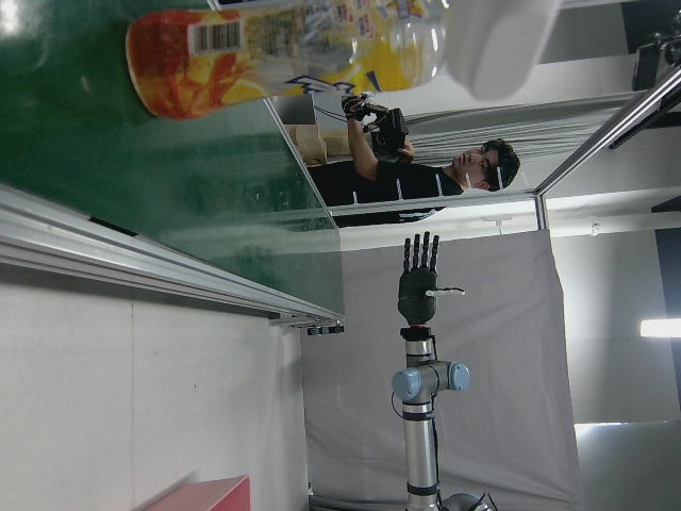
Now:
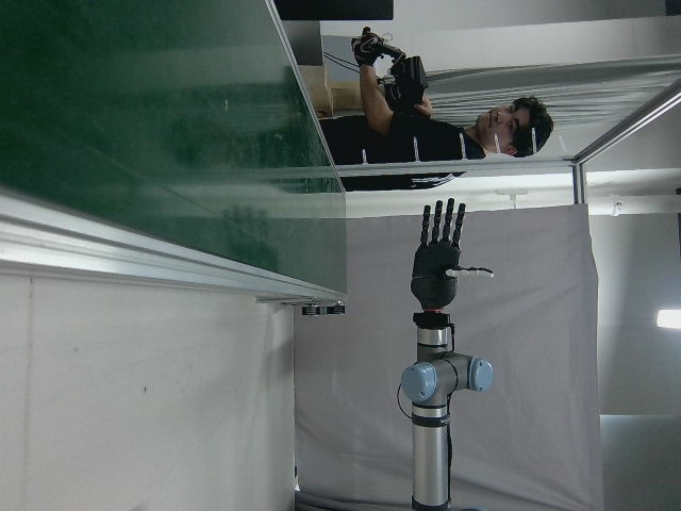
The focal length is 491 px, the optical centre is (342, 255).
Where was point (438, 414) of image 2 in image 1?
[424, 410]
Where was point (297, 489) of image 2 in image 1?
[310, 493]
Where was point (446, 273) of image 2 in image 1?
[426, 293]
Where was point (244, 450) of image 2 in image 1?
[264, 448]
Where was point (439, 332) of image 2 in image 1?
[424, 343]
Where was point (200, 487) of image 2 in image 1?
[233, 469]
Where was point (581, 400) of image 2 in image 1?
[555, 400]
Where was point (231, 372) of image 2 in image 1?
[252, 381]
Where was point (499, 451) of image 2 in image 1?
[486, 449]
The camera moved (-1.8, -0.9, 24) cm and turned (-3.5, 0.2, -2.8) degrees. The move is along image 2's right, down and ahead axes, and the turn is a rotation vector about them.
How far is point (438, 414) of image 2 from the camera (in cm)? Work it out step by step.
Same point in image 1: (424, 410)
Lens distortion: small
With the camera's turn undone = (424, 410) rotated by (3.5, -0.2, 2.8) degrees = (414, 381)
Disparity in y = 381 - 414 = -33 px
Pixels from centre = 381 - 255 = 126 px
Depth = (focal length × move down - pixels from centre × move ahead) / disparity = (491 × (-0.9) - 126 × 24) / (-33) = (-441.9 - 3024) / (-33) = -3465.9 / (-33) = 105.0 cm
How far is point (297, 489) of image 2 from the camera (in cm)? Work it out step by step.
Same point in image 1: (310, 493)
Lens distortion: small
With the camera's turn undone = (310, 493) rotated by (3.5, -0.2, 2.8) degrees = (299, 455)
Disparity in y = 455 - 489 = -34 px
Pixels from centre = 455 - 255 = 200 px
Depth = (focal length × move down - pixels from centre × move ahead) / disparity = (491 × (-0.9) - 200 × 24) / (-34) = (-441.9 - 4800) / (-34) = -5241.9 / (-34) = 154.2 cm
